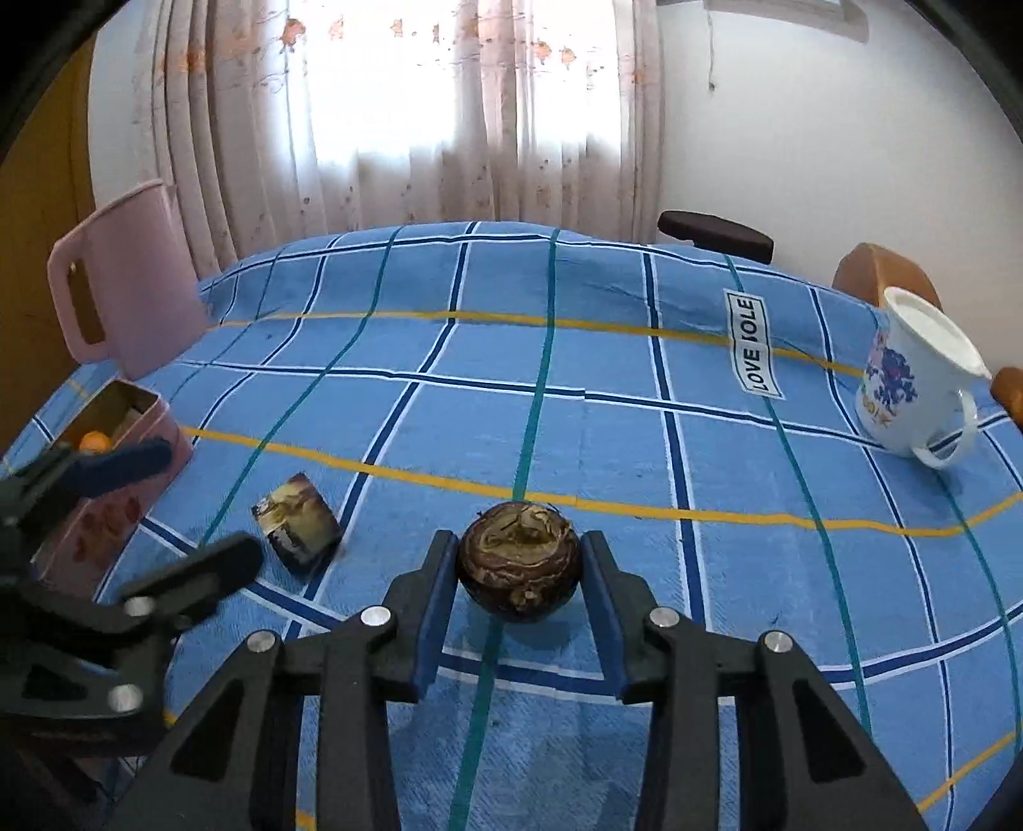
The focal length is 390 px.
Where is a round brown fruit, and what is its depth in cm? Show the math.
Pixel: (519, 561)
Edges: (519, 500), (519, 621)
Span in the image = 621 − 500 = 121 px
True span ≈ 3.6 cm
Distance = focal length × true span / span in the image = 390 × 3.6 / 121 = 11.6 cm
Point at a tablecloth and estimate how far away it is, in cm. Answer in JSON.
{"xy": [575, 397], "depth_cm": 22.6}
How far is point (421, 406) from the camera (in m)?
0.224
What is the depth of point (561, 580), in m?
0.106
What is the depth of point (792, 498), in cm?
16.4
